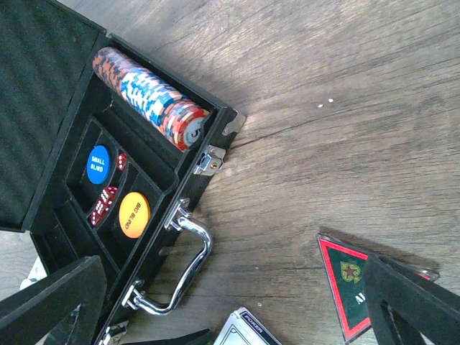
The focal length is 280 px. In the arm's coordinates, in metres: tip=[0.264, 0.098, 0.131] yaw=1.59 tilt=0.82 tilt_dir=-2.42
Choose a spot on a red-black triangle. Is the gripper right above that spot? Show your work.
Red-black triangle: pixel (343, 259)
Going straight down, the gripper lands at: (327, 246)
Gap right in the image ≈ 0.010 m
Gap up in the image ≈ -0.007 m
Image right, in the arm's axes = (cos(yaw), sin(yaw)) = (cos(1.59), sin(1.59)) = (-0.019, 1.000)
Image up, in the arm's axes = (-sin(yaw), cos(yaw)) = (-1.000, -0.019)
Move = gap right × image right + gap up × image up = 0.010 × (-0.019, 1.000) + (-0.007) × (-1.000, -0.019) = (0.007, 0.010) m
Target = tip + move = (0.264, 0.098) + (0.007, 0.010) = (0.271, 0.108) m
Length of the move = √(0.007² + 0.010²) = 0.012 m
Lined up (within 0.02 m)? 0.012 < 0.02, so yes
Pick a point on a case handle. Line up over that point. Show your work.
Case handle: pixel (180, 219)
Going straight down, the gripper lands at: (327, 246)
Gap right in the image ≈ -0.118 m
Gap up in the image ≈ 0.016 m
Image right, in the arm's axes = (cos(yaw), sin(yaw)) = (cos(1.59), sin(1.59)) = (-0.019, 1.000)
Image up, in the arm's axes = (-sin(yaw), cos(yaw)) = (-1.000, -0.019)
Move = gap right × image right + gap up × image up = -0.118 × (-0.019, 1.000) + 0.016 × (-1.000, -0.019) = (-0.014, -0.118) m
Target = tip + move = (0.264, 0.098) + (-0.014, -0.118) = (0.250, -0.020) m
Length of the move = √((-0.014)² + (-0.118)²) = 0.119 m
Lined up before the move (within 0.02 m)? 0.119 ≥ 0.02, so no
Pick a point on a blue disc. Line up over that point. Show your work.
Blue disc: pixel (98, 165)
Going straight down, the gripper lands at: (327, 246)
Gap right in the image ≈ -0.273 m
Gap up in the image ≈ 0.080 m
Image right, in the arm's axes = (cos(yaw), sin(yaw)) = (cos(1.59), sin(1.59)) = (-0.019, 1.000)
Image up, in the arm's axes = (-sin(yaw), cos(yaw)) = (-1.000, -0.019)
Move = gap right × image right + gap up × image up = -0.273 × (-0.019, 1.000) + 0.080 × (-1.000, -0.019) = (-0.075, -0.275) m
Target = tip + move = (0.264, 0.098) + (-0.075, -0.275) = (0.189, -0.177) m
Length of the move = √((-0.075)² + (-0.275)²) = 0.285 m
Lined up before the move (within 0.02 m)? 0.285 ≥ 0.02, so no
